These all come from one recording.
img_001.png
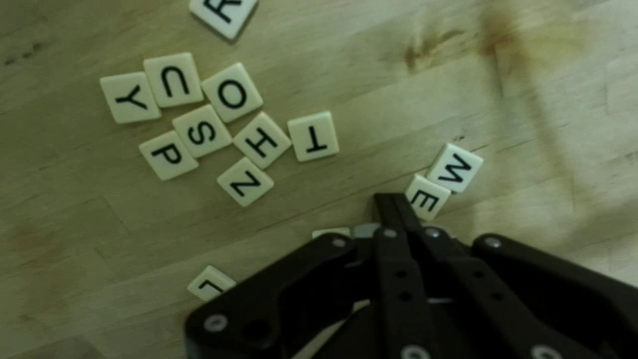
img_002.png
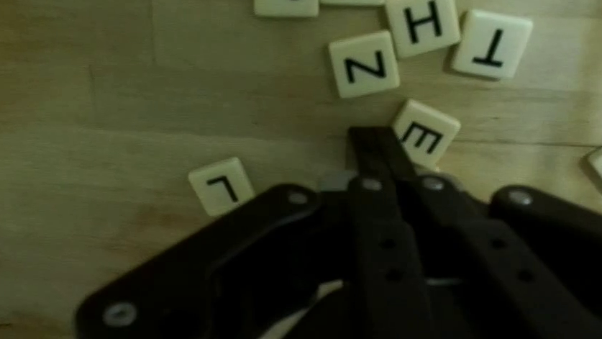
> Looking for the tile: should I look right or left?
Right
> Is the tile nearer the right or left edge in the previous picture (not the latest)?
Left
